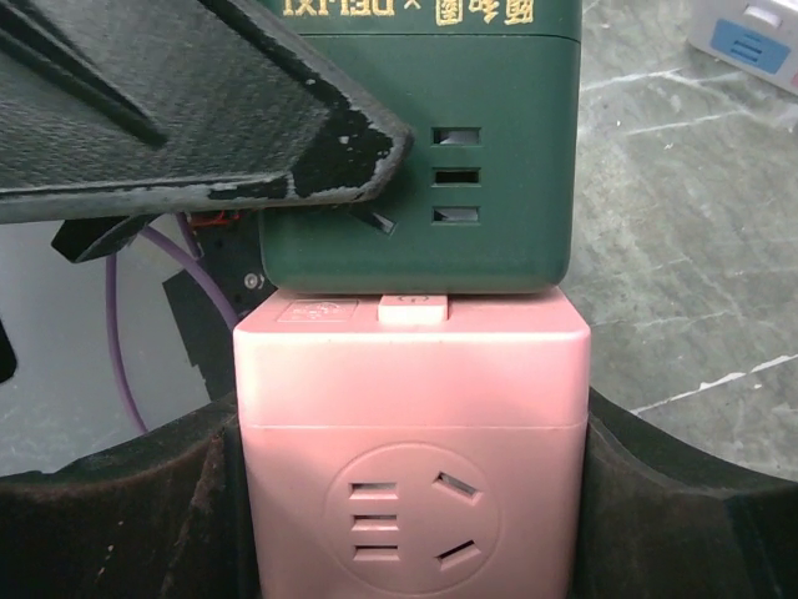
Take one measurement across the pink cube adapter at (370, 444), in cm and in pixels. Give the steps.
Physical span ~ 5.7 cm
Opposite edges: (242, 444), (584, 444)
Span in the image = 584 - 242 = 342 px
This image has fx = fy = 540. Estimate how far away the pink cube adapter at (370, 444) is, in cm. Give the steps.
Distance from the camera = focal length * physical span / span in the image = 540 * 5.7 / 342 = 9.0 cm
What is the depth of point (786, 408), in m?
0.271
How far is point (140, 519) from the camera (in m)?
0.063
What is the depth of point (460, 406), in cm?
8.7
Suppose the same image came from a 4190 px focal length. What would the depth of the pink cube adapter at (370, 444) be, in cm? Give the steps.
Distance from the camera = focal length * physical span / span in the image = 4190 * 5.7 / 342 = 69.8 cm
